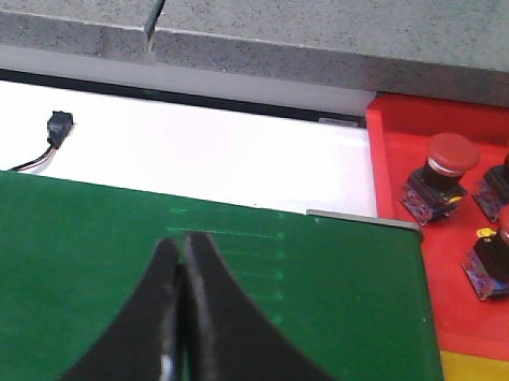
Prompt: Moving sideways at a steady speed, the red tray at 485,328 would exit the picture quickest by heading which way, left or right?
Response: right

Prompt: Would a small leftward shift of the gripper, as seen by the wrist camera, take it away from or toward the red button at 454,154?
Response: away from

